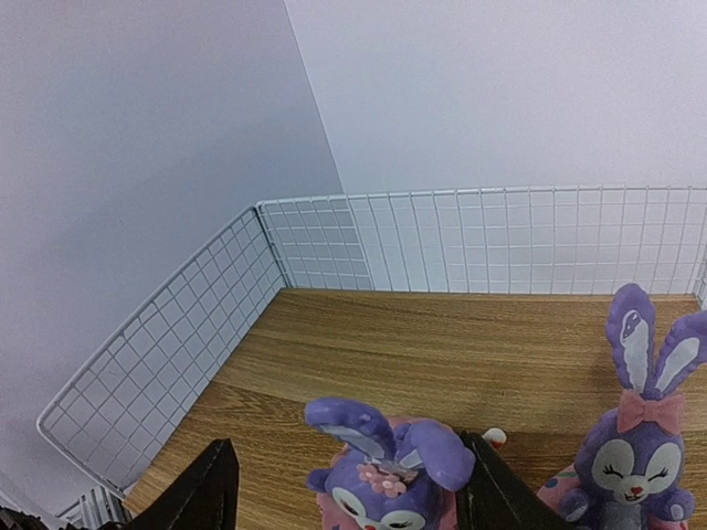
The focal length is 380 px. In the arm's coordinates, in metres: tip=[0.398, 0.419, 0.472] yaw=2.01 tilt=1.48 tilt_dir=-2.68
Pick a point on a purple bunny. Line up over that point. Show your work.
Purple bunny: pixel (630, 458)
Going straight down, the gripper lands at: (348, 467)
Gap right in the picture: about 0.080 m
Gap up in the picture: about -0.016 m (measured parallel to the ground, though from here the point appears above the landing spot)
Picture right, in the arm's axes = (cos(yaw), sin(yaw)) = (cos(2.01), sin(2.01)) = (-0.425, 0.905)
Picture up, in the arm's axes = (-sin(yaw), cos(yaw)) = (-0.905, -0.425)
Move = gap right * picture right + gap up * picture up = 0.080 * (-0.425, 0.905) + (-0.016) * (-0.905, -0.425) = (-0.020, 0.079) m
Target = tip + move = (0.398, 0.419) + (-0.020, 0.079) = (0.378, 0.498) m
Length of the move = sqrt((-0.020)^2 + 0.079^2) = 0.081 m
Already lined up (within 0.02 m)? 0.081 >= 0.02, so no
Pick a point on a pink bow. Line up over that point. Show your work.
Pink bow: pixel (636, 411)
Going straight down, the gripper lands at: (348, 467)
Gap right in the picture: about 0.084 m
Gap up in the picture: about -0.006 m (measured parallel to the ground, though from here the point appears above the landing spot)
Picture right, in the arm's axes = (cos(yaw), sin(yaw)) = (cos(2.01), sin(2.01)) = (-0.425, 0.905)
Picture up, in the arm's axes = (-sin(yaw), cos(yaw)) = (-0.905, -0.425)
Move = gap right * picture right + gap up * picture up = 0.084 * (-0.425, 0.905) + (-0.006) * (-0.905, -0.425) = (-0.030, 0.079) m
Target = tip + move = (0.398, 0.419) + (-0.030, 0.079) = (0.368, 0.498) m
Length of the move = sqrt((-0.030)^2 + 0.079^2) = 0.085 m
Already lined up (within 0.02 m)? 0.085 >= 0.02, so no
